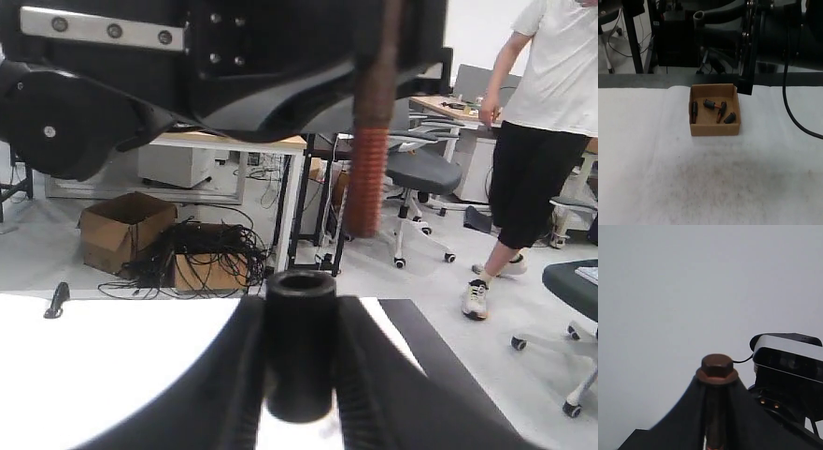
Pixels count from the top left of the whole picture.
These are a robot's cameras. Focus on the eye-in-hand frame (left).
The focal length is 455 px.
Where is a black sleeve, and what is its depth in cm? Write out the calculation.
Pixel: (299, 356)
Opposite edges: (300, 270), (300, 423)
Span in the image = 423 − 270 = 153 px
True span ≈ 3.6 cm
Depth = focal length × true span / span in the image = 455 × 3.6 / 153 = 10.7 cm
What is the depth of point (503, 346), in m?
2.027
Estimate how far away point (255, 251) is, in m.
2.193
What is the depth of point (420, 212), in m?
3.146
